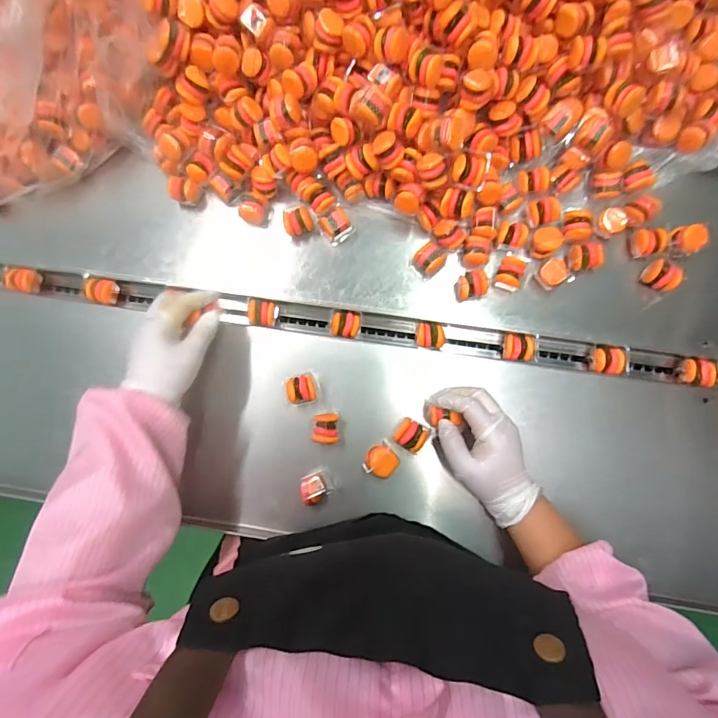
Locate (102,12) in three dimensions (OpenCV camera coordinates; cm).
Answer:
(-27.9, -37.8, 47.4)

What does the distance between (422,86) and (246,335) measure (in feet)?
1.078

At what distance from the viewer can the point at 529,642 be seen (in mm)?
237

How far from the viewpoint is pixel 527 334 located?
501mm

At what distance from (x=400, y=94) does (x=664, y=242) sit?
33.4 cm

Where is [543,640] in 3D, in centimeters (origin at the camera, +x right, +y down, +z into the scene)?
(9.9, 15.2, 23.5)

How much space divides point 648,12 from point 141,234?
60.7cm

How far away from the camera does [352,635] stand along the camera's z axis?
0.754 ft

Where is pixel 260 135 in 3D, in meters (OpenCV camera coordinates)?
(-0.112, -0.254, 0.495)

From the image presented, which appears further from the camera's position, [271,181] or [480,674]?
[271,181]

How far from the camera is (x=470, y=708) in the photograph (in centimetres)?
21.0

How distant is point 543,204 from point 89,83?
1.720 feet

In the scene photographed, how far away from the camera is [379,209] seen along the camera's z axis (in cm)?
51.8

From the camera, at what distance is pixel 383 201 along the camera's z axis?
0.519 metres

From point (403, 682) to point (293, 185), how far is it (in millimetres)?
484

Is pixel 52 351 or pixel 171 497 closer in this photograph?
pixel 171 497

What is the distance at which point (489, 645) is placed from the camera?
0.238 metres

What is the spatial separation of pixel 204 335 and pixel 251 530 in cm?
22.2

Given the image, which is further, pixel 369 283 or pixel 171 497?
pixel 369 283

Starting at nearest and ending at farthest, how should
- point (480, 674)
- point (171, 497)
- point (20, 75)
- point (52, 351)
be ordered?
point (480, 674) < point (171, 497) < point (20, 75) < point (52, 351)

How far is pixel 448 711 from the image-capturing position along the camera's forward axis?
20.9cm

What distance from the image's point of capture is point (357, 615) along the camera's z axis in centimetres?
24.4

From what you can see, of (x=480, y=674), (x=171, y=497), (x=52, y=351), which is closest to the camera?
(x=480, y=674)
